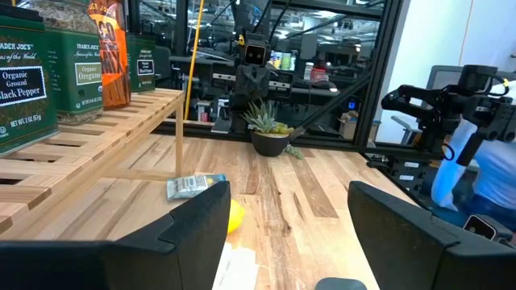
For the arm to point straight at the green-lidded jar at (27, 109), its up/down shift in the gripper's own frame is 22 mm up.
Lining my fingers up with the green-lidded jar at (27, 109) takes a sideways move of 162 mm to the left.
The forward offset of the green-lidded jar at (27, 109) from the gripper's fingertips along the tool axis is 69 mm.
